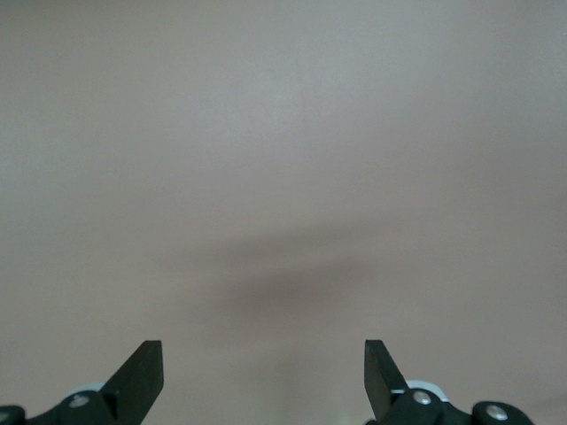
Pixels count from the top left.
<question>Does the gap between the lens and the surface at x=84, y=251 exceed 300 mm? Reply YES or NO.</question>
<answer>YES</answer>
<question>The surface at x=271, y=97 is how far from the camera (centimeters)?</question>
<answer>Approximately 53.6 cm.</answer>
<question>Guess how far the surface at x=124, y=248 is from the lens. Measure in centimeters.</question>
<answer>Close to 57.8 cm.</answer>
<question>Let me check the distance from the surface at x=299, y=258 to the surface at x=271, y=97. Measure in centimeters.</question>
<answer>It's about 26.6 cm.</answer>
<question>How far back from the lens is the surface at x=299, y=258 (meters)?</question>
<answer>Around 0.583 m.</answer>
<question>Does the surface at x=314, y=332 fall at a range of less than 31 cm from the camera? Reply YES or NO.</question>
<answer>NO</answer>
